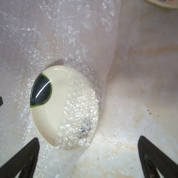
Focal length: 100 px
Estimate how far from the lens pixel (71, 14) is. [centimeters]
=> 18.5 centimeters
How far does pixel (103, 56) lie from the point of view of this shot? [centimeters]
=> 17.1 centimeters
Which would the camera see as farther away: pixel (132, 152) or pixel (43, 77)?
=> pixel (43, 77)
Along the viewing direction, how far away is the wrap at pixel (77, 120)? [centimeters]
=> 19.3 centimeters
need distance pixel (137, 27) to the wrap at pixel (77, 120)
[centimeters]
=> 17.7 centimeters
